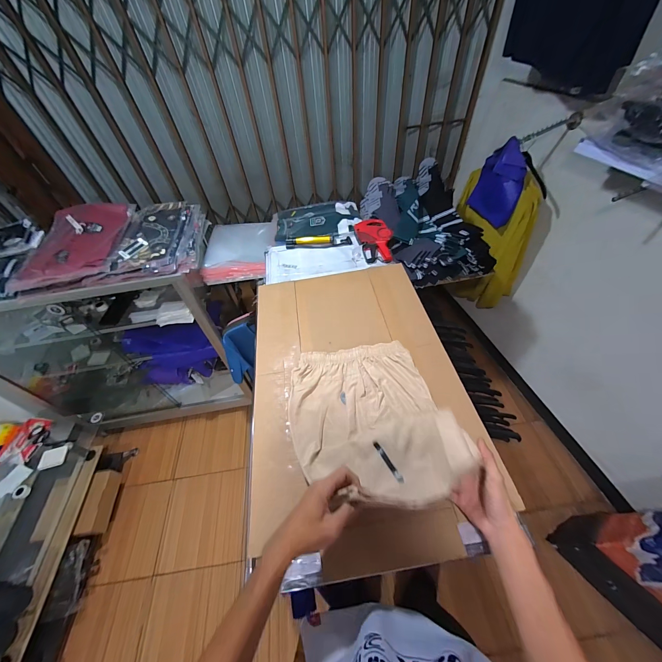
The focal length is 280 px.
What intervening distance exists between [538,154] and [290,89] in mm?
1377

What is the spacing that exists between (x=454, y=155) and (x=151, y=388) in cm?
248.5

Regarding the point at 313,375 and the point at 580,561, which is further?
the point at 580,561

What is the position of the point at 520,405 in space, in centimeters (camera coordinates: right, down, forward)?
(108.8, 42.7, 160.0)

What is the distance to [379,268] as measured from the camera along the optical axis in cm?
94.2

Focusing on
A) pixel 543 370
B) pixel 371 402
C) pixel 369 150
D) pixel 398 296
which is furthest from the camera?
pixel 369 150

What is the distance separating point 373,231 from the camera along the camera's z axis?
103.6 centimetres

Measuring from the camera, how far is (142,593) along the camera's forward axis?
1.21m

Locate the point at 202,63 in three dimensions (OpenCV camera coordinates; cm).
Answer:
(-68.2, -142.1, 147.7)

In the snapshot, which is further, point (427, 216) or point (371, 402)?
point (427, 216)

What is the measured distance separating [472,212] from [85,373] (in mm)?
2355

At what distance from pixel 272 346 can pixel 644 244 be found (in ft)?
4.67

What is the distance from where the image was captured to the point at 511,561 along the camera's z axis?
0.40m

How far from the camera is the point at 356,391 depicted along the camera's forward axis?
670 mm

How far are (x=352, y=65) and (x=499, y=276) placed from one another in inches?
55.89

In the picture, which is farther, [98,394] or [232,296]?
[98,394]

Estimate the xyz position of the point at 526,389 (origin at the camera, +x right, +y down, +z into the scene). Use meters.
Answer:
(1.123, 0.338, 1.597)

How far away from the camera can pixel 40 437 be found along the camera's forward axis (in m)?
1.31

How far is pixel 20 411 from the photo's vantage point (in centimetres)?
133.1

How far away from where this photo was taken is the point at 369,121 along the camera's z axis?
175.2 cm

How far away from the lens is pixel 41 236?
3.450 feet

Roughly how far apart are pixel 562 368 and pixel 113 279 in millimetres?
2029

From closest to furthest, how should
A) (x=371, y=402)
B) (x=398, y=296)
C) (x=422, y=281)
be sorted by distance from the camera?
(x=371, y=402)
(x=398, y=296)
(x=422, y=281)
